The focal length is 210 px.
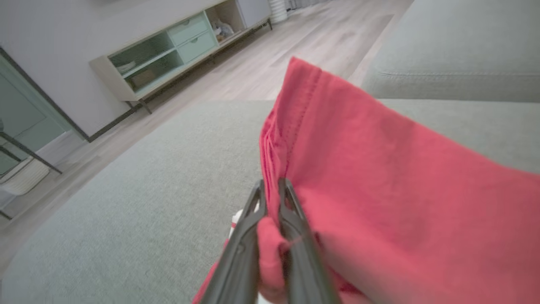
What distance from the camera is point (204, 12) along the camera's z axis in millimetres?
1861

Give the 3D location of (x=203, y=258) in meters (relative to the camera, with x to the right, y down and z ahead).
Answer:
(-0.054, 0.073, 0.168)

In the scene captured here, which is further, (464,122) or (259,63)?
(259,63)

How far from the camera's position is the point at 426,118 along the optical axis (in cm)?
21.2

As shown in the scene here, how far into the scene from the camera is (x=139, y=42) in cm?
162.0

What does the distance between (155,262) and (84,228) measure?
0.164 m

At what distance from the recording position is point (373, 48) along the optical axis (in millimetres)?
1277

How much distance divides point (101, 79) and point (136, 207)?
2.043 metres

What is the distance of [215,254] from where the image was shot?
0.166 meters

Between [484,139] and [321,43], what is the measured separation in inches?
70.82

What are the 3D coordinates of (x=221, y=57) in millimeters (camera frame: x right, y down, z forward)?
(-559, -1279, 2368)

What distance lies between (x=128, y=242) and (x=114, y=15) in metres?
2.250

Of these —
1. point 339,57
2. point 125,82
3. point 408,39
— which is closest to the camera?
point 408,39

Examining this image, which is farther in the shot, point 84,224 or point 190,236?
point 84,224

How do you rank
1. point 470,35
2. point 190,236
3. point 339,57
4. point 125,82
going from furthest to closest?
point 125,82, point 339,57, point 470,35, point 190,236

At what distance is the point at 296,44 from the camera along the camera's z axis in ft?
6.094

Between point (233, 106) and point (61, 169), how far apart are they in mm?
1954

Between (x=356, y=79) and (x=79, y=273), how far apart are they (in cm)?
122.4

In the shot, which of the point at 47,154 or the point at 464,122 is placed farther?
the point at 47,154

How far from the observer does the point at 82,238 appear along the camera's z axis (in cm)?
25.1

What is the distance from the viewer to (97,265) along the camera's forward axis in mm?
207

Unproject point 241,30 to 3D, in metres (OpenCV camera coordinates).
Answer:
(-0.319, -1.558, 2.304)

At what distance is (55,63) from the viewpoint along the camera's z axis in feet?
4.738
